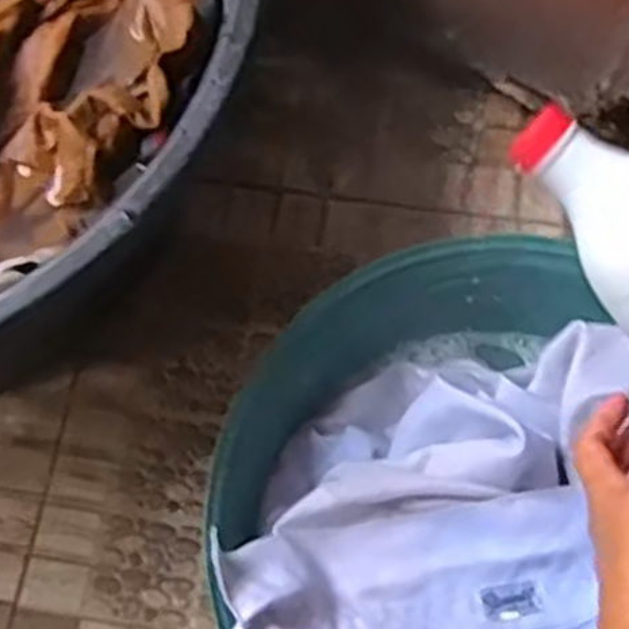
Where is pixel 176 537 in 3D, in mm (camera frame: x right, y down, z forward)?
(-99, 161, 709)

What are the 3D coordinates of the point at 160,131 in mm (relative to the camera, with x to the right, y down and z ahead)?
(-90, -106, 583)

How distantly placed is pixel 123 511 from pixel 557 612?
31.3 centimetres

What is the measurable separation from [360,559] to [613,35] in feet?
1.30

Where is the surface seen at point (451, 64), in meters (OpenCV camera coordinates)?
(0.111, -0.203, 0.816)

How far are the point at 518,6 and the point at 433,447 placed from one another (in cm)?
32.4

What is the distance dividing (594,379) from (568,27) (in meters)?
0.25

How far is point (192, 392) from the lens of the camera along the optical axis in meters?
0.75

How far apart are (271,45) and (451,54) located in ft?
0.59

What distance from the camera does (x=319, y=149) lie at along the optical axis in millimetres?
837

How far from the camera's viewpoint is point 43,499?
2.380 ft

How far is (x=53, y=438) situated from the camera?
29.26 inches

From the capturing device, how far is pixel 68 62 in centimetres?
62.9

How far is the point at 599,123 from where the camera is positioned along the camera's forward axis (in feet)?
2.55

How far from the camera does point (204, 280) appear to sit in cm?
77.6

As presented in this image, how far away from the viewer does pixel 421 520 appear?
632mm

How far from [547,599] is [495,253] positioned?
0.23 m

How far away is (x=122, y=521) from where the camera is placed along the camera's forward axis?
71.9 centimetres
